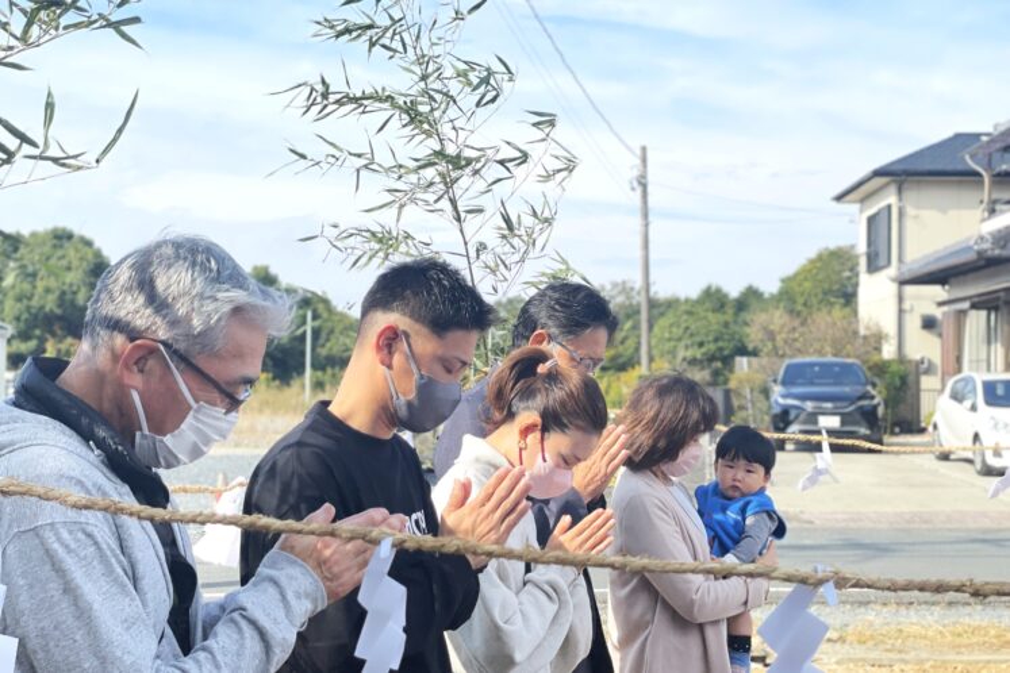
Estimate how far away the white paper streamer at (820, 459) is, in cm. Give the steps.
Edges: (826, 430), (799, 490)
True span ≈ 37.5 cm
Span in the image = √((826 − 799)² + (490 − 430)²) = 66 px
Focal length ≈ 1200 px
Depth = focal length × true span ÷ span in the image = 1200 × 37.5 ÷ 66 = 681.8 cm
